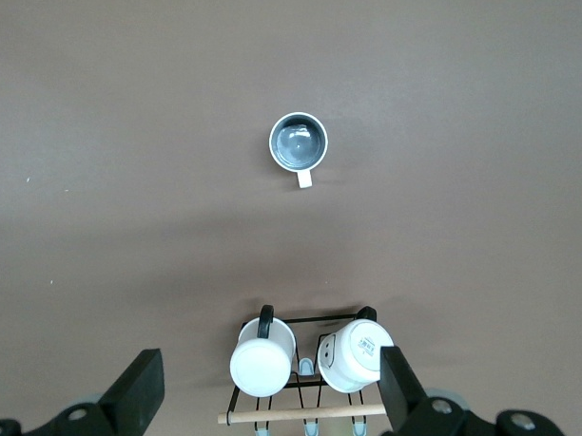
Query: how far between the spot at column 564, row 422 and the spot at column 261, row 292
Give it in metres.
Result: Roughly 0.631 m.
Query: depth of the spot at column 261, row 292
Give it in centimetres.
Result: Roughly 66.6 cm.
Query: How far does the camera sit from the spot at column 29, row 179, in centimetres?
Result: Roughly 64.4 cm.
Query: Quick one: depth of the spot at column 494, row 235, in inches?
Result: Roughly 24.8 in.
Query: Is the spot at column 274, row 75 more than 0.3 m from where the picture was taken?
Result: Yes.
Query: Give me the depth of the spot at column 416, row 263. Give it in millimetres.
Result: Roughly 645 mm.
